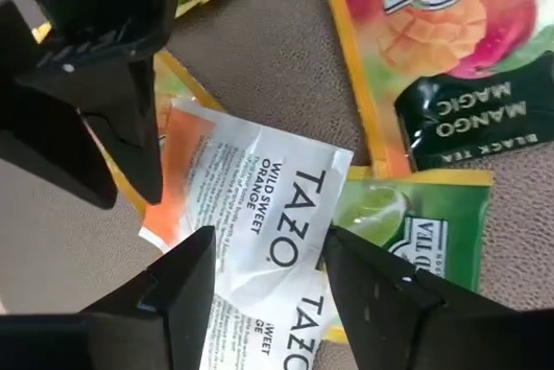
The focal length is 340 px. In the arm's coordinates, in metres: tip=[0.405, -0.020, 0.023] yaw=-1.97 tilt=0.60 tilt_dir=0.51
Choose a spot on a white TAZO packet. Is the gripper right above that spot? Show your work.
White TAZO packet: pixel (254, 178)
Where the gripper would land: (283, 242)
Offset right in the picture ≈ -0.010 m
Offset up in the picture ≈ 0.022 m
Picture right, in the arm's axes = (cos(yaw), sin(yaw)) = (cos(-1.97), sin(-1.97)) = (-0.389, -0.921)
Picture up, in the arm's axes = (-sin(yaw), cos(yaw)) = (0.921, -0.389)
Move = offset right * picture right + offset up * picture up = -0.010 * (-0.389, -0.921) + 0.022 * (0.921, -0.389) = (0.024, 0.001) m
New position = tip + move = (0.405, -0.020) + (0.024, 0.001) = (0.429, -0.019) m
Length of the move = sqrt(0.024^2 + 0.001^2) = 0.024 m
Lined up (within 0.02 m)? 0.024 >= 0.02, so no
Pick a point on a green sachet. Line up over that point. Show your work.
Green sachet: pixel (416, 214)
Where the gripper would land: (283, 242)
Offset right in the picture ≈ 0.040 m
Offset up in the picture ≈ 0.009 m
Picture right, in the arm's axes = (cos(yaw), sin(yaw)) = (cos(-1.97), sin(-1.97)) = (-0.389, -0.921)
Picture up, in the arm's axes = (-sin(yaw), cos(yaw)) = (0.921, -0.389)
Move = offset right * picture right + offset up * picture up = 0.040 * (-0.389, -0.921) + 0.009 * (0.921, -0.389) = (-0.007, -0.040) m
New position = tip + move = (0.405, -0.020) + (-0.007, -0.040) = (0.398, -0.060) m
Length of the move = sqrt((-0.007)^2 + (-0.040)^2) = 0.041 m
Lined up before moving (within 0.02 m)? 0.041 >= 0.02, so no
